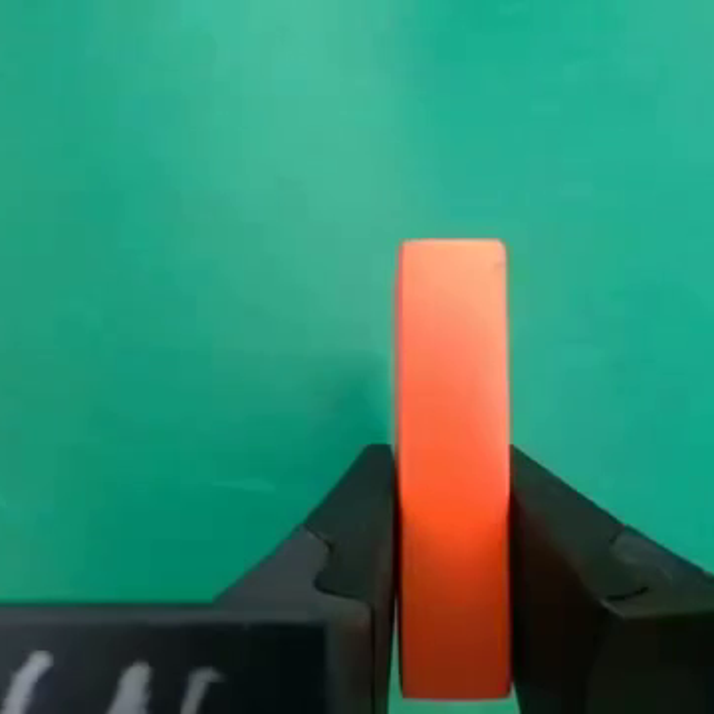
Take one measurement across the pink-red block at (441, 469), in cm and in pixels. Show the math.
Physical size ≈ 1.5 cm
Edge pixels: (397, 470), (510, 469)
Size in pixels = sqrt((510 - 397)^2 + (470 - 469)^2) = 113 px
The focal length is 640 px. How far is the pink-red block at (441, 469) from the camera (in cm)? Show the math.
Depth = focal length * physical size / size in pixels = 640 * 1.5 / 113 = 8.5 cm
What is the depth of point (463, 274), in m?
0.087
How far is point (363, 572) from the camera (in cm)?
6.3
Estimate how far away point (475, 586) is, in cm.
7.8
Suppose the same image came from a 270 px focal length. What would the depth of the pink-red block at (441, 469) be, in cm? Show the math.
Depth = focal length * physical size / size in pixels = 270 * 1.5 / 113 = 3.6 cm
